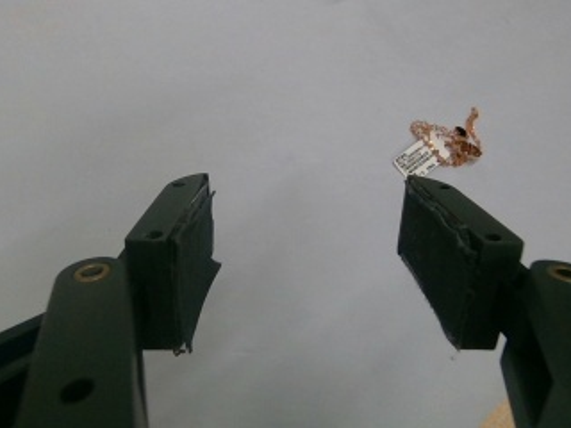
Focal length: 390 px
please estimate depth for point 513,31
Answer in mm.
260
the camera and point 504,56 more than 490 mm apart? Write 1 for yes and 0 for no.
0
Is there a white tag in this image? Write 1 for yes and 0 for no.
1
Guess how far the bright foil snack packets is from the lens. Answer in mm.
not visible
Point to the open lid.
not in this picture
